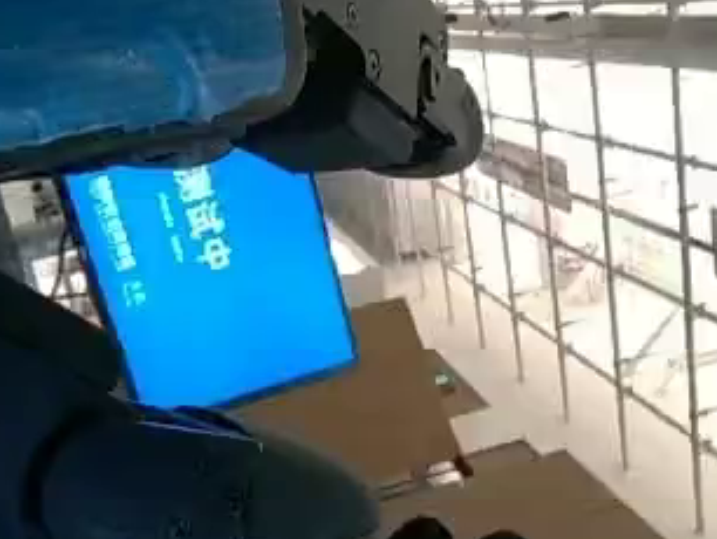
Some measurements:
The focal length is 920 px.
In this picture, how far from the camera is the spot at (183, 401)?

4.3 feet

Tell me the distance from the viewpoint to the spot at (160, 237).

4.2 feet

Does the camera see the spot at (308, 282) at a greater distance than the spot at (406, 383)?

no

Depth reading at the spot at (139, 277)?

4.2 feet

Estimate how far from the lens the spot at (226, 277) is.

4.3 feet

How much distance separates the camera from the spot at (296, 230)?

4.3 feet

